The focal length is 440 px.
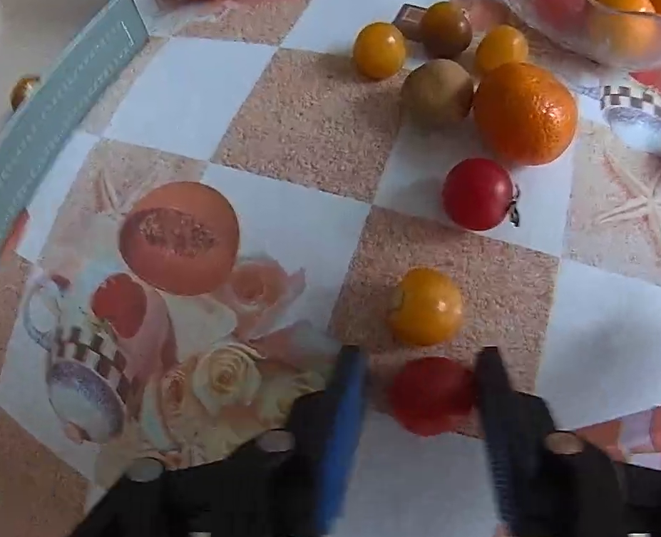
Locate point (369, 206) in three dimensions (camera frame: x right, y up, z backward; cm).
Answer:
(1.3, 2.1, -14.6)

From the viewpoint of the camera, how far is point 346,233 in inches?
5.66

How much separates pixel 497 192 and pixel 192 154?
0.12 m

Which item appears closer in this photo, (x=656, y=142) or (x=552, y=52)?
(x=656, y=142)

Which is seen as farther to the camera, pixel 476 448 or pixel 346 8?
pixel 346 8

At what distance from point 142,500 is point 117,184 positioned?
134 millimetres

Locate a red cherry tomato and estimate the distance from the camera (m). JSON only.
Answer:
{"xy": [433, 394], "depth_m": 0.111}

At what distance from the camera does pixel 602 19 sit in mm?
117

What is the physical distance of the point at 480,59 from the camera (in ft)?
0.49

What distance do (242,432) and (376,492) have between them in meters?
0.04

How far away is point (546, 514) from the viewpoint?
0.06 m

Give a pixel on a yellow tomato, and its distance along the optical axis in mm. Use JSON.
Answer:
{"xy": [426, 307], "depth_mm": 116}

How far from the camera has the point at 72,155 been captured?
176mm

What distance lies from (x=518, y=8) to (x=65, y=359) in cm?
23.0

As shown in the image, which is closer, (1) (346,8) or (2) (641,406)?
(2) (641,406)

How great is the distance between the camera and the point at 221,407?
0.433 ft

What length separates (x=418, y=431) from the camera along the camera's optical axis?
11.4 centimetres

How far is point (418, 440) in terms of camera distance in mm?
120

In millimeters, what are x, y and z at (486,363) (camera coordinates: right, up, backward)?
(40, -25, -108)
